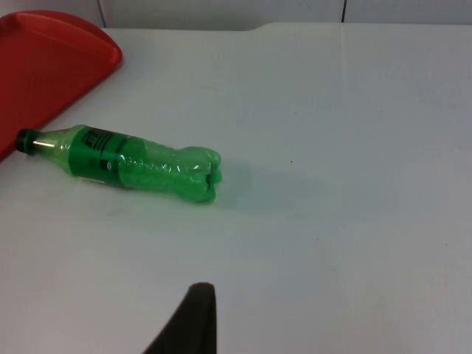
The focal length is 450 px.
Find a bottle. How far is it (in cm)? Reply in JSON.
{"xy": [115, 158], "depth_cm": 46.7}
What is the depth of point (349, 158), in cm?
52.7
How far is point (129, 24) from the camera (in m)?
0.76
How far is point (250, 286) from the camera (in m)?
0.42
